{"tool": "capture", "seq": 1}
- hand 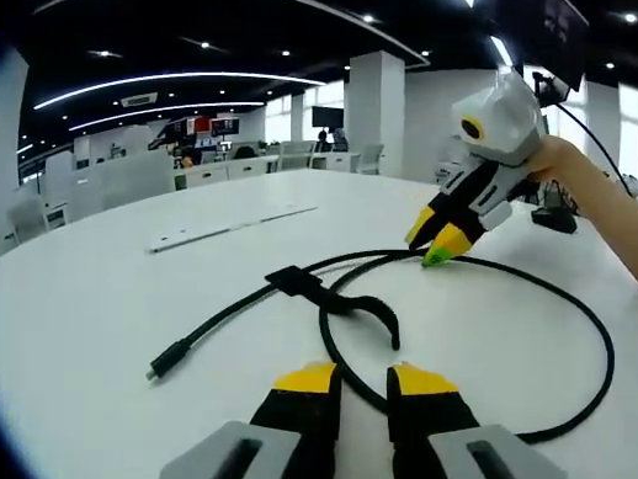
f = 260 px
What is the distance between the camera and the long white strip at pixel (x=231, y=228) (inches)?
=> 14.5
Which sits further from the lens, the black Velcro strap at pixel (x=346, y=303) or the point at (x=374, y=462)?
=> black Velcro strap at pixel (x=346, y=303)
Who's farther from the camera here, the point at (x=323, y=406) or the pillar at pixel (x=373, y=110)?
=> pillar at pixel (x=373, y=110)
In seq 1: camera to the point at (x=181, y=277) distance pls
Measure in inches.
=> 9.3
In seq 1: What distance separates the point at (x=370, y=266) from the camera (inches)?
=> 9.4
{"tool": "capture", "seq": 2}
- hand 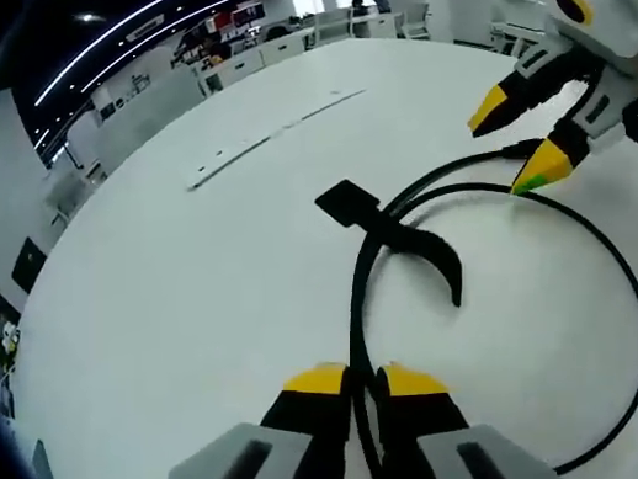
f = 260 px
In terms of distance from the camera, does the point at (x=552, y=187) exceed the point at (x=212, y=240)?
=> no
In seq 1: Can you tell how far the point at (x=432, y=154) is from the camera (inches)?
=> 162.1
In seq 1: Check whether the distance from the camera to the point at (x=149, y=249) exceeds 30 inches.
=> no
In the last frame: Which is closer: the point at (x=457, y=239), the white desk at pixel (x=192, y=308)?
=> point at (x=457, y=239)
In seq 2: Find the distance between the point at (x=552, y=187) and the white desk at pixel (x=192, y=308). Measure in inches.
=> 12.0
